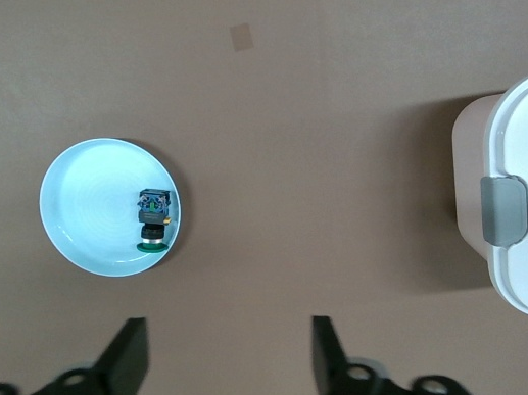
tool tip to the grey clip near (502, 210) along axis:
19.7 centimeters
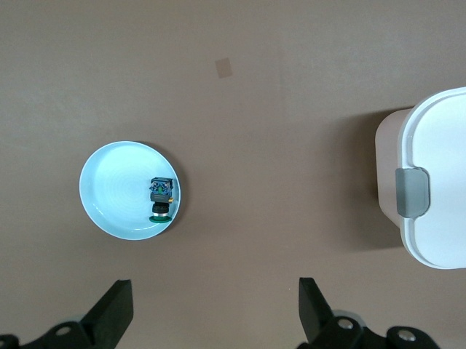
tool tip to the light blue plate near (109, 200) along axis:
36.8 centimeters
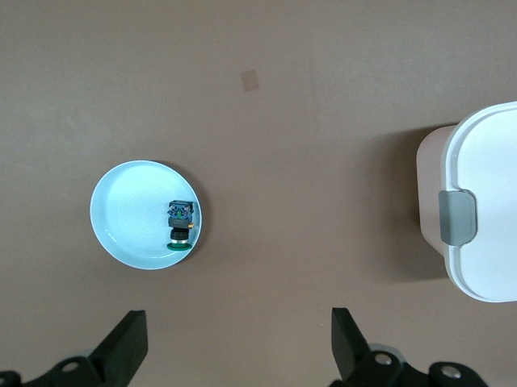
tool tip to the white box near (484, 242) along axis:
19.8 centimeters
